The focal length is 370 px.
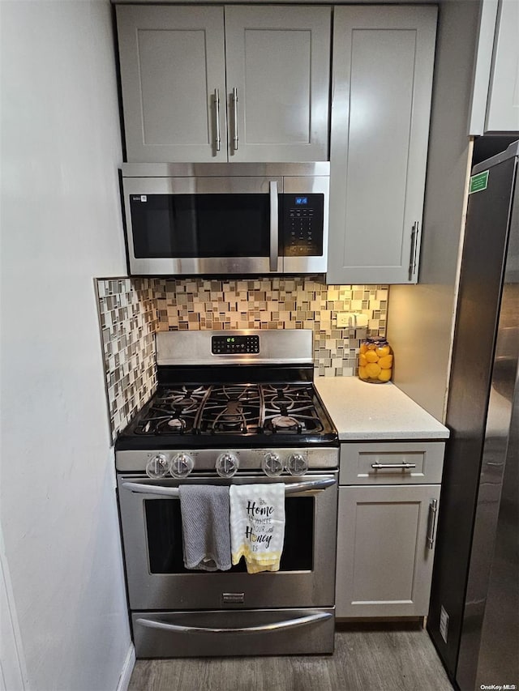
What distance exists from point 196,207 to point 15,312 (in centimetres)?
88

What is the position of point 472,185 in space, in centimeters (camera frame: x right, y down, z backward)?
(71, -54, -124)

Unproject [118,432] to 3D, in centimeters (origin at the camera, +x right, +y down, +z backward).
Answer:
(-52, 32, -137)

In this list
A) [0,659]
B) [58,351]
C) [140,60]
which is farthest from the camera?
[140,60]

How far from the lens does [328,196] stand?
147 centimetres

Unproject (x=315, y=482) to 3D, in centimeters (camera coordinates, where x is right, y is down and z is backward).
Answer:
(21, 50, -136)

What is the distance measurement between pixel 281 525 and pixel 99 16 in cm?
186

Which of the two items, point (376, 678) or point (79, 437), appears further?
point (376, 678)

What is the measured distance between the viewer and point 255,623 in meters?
1.48

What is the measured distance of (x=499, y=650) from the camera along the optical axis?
121cm

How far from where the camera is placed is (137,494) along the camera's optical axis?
136 centimetres

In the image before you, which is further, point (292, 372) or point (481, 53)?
point (292, 372)

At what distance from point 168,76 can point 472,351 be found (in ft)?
4.89

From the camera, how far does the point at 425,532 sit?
144cm

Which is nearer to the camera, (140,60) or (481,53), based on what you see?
(481,53)

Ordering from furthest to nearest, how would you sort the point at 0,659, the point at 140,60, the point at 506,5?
the point at 140,60, the point at 506,5, the point at 0,659

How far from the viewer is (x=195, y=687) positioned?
4.60ft

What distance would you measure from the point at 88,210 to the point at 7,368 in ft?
2.01

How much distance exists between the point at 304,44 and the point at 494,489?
1.70m

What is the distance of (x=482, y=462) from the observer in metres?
1.20

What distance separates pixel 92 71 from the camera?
3.95ft

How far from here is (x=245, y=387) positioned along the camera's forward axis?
188 centimetres

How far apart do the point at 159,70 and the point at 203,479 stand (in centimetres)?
153
